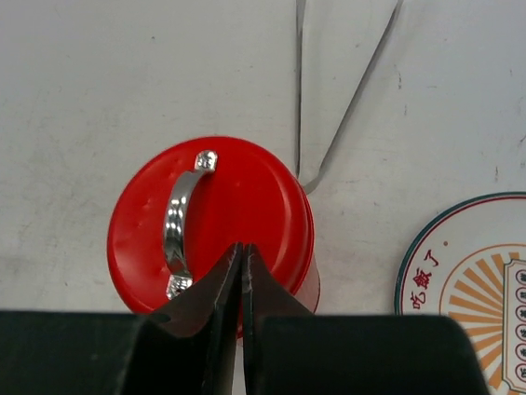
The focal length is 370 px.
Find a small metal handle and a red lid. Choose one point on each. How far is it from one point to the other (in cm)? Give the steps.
Small metal handle: at (178, 201), depth ≈ 16.3 cm
Red lid: at (250, 201), depth ≈ 17.7 cm
Gap across the image ≈ 3.2 cm
Depth gap = 17.7 − 16.3 = 1.4 cm
Total distance = √(gap across the image² + depth gap²) = √(3.2² + 1.4²) = 3.5 cm
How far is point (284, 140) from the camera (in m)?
0.381
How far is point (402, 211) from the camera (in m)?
0.328
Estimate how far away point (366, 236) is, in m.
0.326
